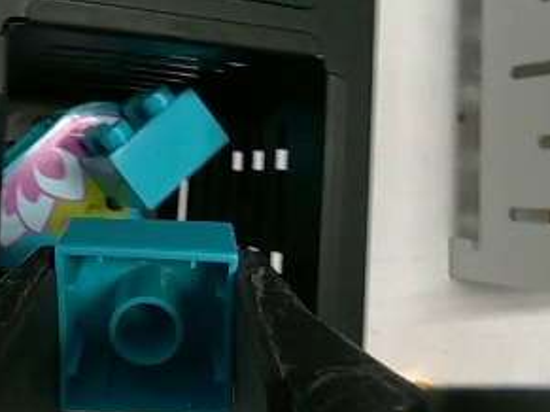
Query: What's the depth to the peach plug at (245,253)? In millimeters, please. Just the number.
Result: no peach plug in this image
